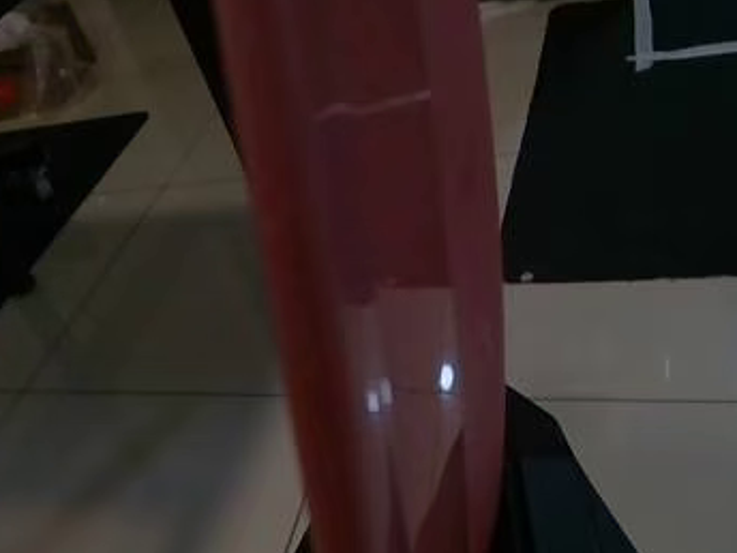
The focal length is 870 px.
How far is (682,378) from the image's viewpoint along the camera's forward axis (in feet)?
3.306

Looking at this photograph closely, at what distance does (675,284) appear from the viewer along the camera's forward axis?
1123mm

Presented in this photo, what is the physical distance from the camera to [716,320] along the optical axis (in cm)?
105.6

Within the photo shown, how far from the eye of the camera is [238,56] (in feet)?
0.198

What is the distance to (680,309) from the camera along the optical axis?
1.085 m

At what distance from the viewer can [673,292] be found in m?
1.110

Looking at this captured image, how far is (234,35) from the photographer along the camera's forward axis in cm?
6.0
